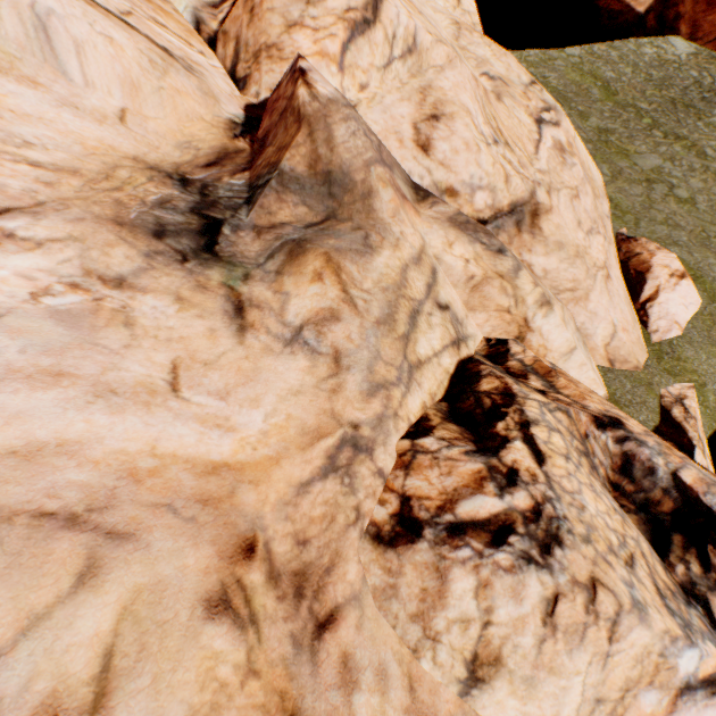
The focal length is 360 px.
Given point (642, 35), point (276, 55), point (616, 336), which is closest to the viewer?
point (276, 55)

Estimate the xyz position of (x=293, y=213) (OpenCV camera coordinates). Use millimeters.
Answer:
(-1072, -2426, 6085)

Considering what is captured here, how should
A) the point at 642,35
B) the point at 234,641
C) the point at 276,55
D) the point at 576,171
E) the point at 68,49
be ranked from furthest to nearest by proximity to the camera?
the point at 642,35
the point at 576,171
the point at 276,55
the point at 68,49
the point at 234,641

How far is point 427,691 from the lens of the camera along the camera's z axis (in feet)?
9.90

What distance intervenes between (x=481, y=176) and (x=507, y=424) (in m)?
6.67

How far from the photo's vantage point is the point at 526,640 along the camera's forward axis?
3164 mm

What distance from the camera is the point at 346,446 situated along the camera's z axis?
13.8 ft

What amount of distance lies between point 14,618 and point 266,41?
1039 centimetres

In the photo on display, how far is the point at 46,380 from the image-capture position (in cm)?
325

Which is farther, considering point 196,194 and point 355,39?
point 355,39

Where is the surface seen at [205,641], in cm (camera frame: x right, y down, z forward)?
(-107, 199, 256)

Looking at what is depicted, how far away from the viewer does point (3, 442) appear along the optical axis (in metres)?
2.75

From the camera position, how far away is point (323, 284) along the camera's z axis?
5055 millimetres

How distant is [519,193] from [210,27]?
347 inches

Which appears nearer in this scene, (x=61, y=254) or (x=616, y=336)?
(x=61, y=254)

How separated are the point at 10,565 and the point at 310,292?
3838mm

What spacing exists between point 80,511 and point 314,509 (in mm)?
1933

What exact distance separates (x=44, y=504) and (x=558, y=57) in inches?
1095

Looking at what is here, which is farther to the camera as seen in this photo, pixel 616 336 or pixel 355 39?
pixel 616 336

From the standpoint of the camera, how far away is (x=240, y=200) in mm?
6251

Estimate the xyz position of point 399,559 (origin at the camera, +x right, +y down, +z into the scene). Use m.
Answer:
(0.40, 1.93, 3.49)

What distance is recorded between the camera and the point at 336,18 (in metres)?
7.94

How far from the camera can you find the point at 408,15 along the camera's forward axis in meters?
8.56
